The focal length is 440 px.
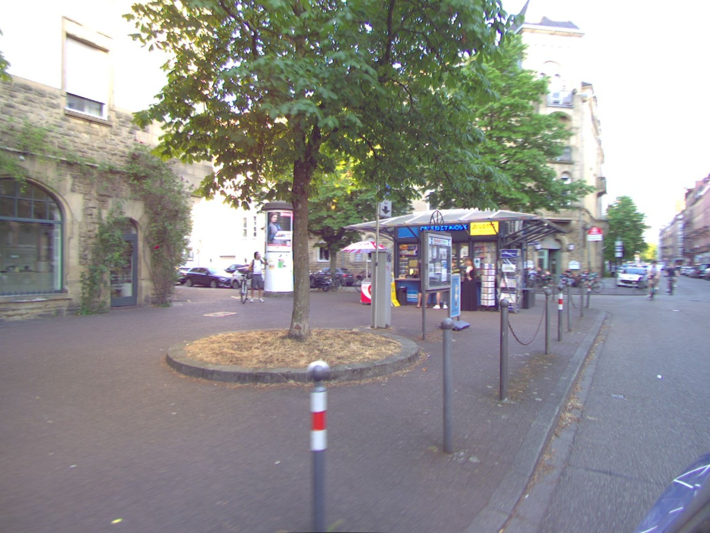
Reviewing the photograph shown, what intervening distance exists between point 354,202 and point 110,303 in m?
13.7

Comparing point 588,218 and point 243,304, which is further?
point 588,218

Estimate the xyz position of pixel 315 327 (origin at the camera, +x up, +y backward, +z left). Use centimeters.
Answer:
(-117, -881, 80)

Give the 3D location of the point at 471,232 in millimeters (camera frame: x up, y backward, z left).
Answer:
(1003, -13872, -3628)

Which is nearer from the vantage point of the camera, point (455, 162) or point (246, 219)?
point (455, 162)

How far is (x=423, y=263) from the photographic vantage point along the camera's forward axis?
850 centimetres

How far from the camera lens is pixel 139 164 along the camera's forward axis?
12.8 metres

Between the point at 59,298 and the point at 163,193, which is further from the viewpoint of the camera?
the point at 163,193

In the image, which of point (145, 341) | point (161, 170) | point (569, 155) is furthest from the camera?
point (569, 155)

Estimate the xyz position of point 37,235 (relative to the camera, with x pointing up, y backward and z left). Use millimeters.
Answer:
(1032, -14905, 11130)

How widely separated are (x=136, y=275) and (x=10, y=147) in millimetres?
4670

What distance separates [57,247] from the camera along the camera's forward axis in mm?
11797

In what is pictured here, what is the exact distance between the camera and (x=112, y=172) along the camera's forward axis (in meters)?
12.5

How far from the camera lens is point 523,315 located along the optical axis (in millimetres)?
12089

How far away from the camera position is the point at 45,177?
11.0 m

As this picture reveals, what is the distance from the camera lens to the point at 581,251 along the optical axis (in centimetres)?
3142

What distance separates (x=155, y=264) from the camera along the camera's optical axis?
1370cm

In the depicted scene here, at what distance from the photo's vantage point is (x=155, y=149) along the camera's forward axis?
667 centimetres

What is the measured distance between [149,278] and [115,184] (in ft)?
9.51

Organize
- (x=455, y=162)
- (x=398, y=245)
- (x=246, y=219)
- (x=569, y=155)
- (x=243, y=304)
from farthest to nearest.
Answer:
(x=246, y=219), (x=569, y=155), (x=398, y=245), (x=243, y=304), (x=455, y=162)

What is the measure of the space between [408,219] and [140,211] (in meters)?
8.38

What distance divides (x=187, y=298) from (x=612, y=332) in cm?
1382

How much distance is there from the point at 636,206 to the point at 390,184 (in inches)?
2549
